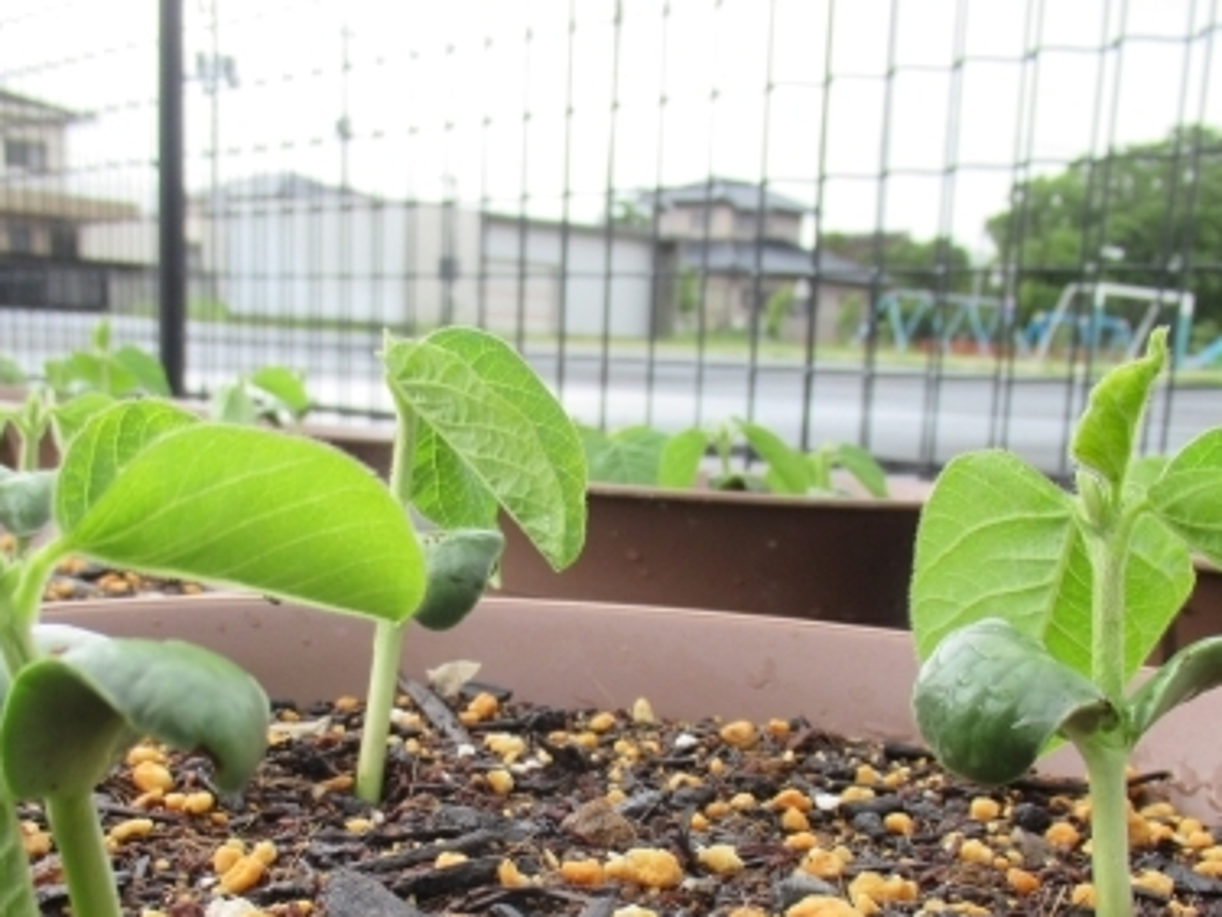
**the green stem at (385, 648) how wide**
0.004 m

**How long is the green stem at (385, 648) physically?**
0.069 m

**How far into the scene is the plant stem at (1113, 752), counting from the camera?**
0.300 m

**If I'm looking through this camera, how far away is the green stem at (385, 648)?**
0.376 m

